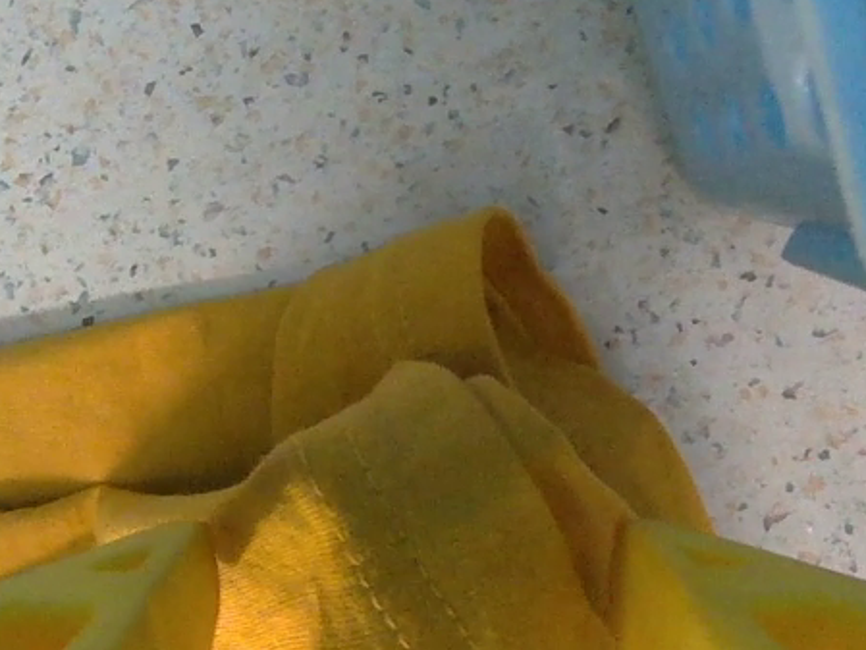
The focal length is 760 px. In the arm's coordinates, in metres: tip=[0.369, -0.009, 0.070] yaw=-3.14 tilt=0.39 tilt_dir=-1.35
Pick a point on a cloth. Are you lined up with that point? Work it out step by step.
Cloth: at (413, 463)
Going straight down, the gripper lands at: (413, 560)
Offset right in the picture ≈ 0.001 m
Offset up in the picture ≈ 0.013 m
Picture right, in the arm's axes = (cos(yaw), sin(yaw)) = (cos(-3.14), sin(-3.14)) = (-1.000, -0.002)
Picture up, in the arm's axes = (-sin(yaw), cos(yaw)) = (0.002, -1.000)
Move = offset right · picture right + offset up · picture up = 0.001 · (-1.000, -0.002) + 0.013 · (0.002, -1.000) = (-0.001, -0.013) m
Goal = tip + move = (0.369, -0.009) + (-0.001, -0.013) = (0.368, -0.022) m
Length of the move = √((-0.001)² + (-0.013)²) = 0.013 m
Lined up (within 0.02 m)? 0.013 < 0.02, so yes
